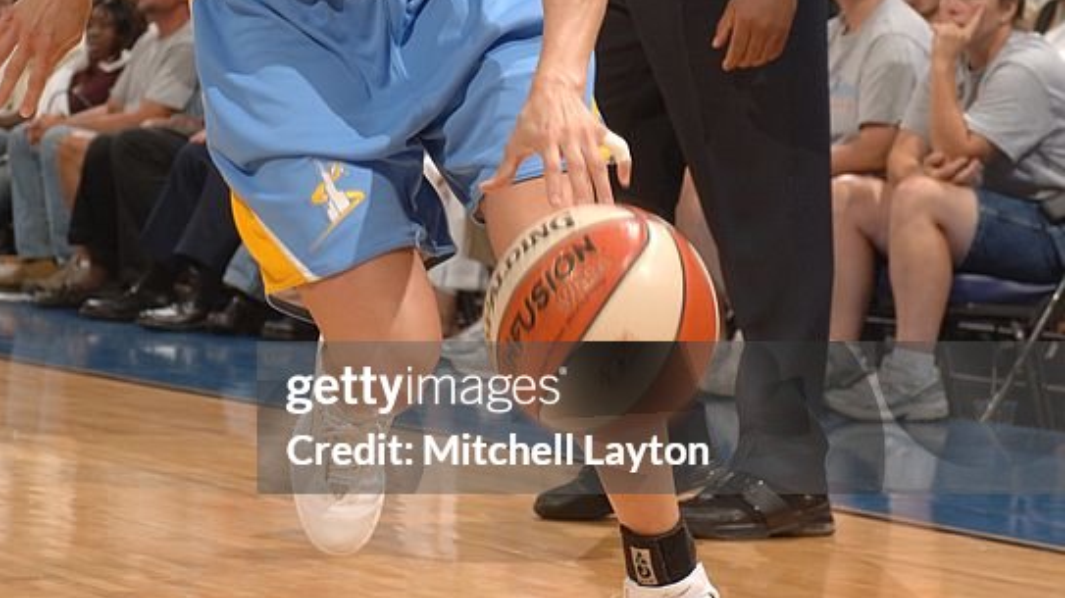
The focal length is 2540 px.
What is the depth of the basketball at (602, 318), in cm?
298.6
